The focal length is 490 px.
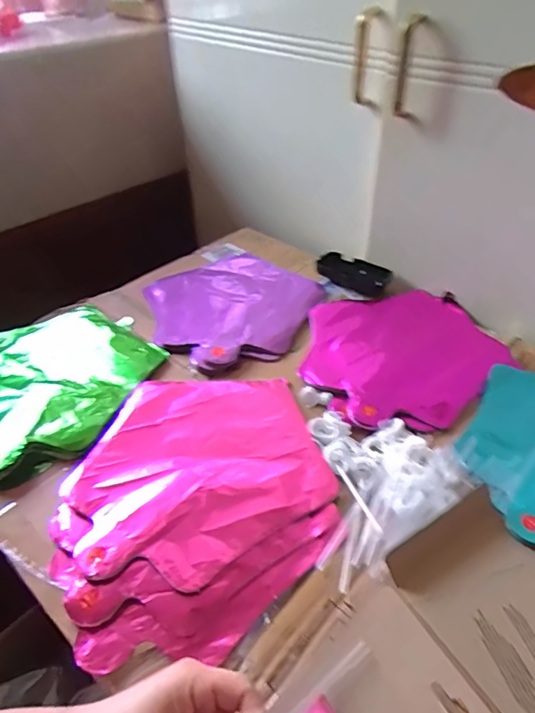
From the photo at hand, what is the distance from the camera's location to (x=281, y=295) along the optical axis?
69.6cm

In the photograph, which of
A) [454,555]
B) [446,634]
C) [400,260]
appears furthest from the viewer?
[400,260]

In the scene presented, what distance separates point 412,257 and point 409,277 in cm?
2.9

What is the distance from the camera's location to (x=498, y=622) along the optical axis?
365 millimetres

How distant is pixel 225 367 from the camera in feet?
1.927

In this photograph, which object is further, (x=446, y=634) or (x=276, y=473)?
(x=276, y=473)

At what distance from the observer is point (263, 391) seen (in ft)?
1.816

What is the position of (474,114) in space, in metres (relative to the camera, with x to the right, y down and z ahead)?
(0.237, -0.277, 0.561)

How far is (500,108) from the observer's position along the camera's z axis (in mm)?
545

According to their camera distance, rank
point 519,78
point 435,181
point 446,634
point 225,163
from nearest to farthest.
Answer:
point 446,634 < point 519,78 < point 435,181 < point 225,163

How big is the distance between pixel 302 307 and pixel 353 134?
0.628 m

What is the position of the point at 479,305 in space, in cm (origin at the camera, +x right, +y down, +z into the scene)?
(28.6, -6.9, 66.1)

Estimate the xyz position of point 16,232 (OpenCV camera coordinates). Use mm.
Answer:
(-490, -243, 956)

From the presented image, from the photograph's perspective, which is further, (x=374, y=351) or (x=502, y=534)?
(x=374, y=351)

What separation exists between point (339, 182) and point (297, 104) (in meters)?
0.250

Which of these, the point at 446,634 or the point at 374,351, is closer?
the point at 446,634

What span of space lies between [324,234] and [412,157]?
0.677 metres

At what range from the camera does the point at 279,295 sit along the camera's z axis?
69.4 cm

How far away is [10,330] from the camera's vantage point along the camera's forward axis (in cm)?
65.5

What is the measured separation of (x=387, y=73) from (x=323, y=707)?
68.7cm

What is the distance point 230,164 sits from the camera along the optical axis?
114.7 cm

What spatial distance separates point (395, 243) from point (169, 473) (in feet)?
1.533

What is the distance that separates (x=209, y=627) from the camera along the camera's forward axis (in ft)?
1.208
